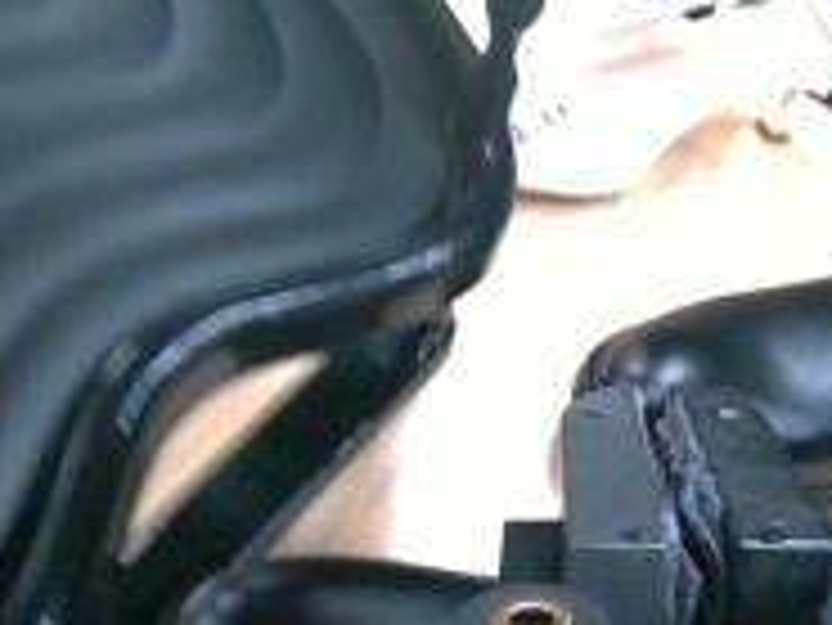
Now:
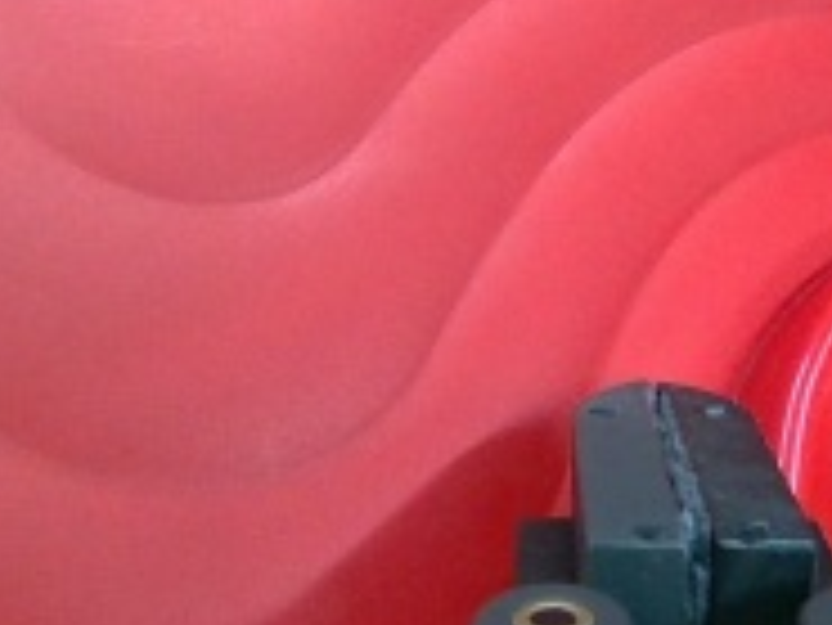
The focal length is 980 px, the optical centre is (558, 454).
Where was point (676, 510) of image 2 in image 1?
moved
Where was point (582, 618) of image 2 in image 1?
on the gripper
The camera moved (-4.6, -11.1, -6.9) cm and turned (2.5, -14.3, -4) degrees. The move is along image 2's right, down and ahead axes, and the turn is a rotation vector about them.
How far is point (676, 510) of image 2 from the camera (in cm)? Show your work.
Match in image 1: it moved, so can't triangulate
Depth ≈ 8.3 cm
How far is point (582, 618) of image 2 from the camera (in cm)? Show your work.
Match in image 1: it moves with the camera, so can't triangulate
Depth ≈ 7.6 cm
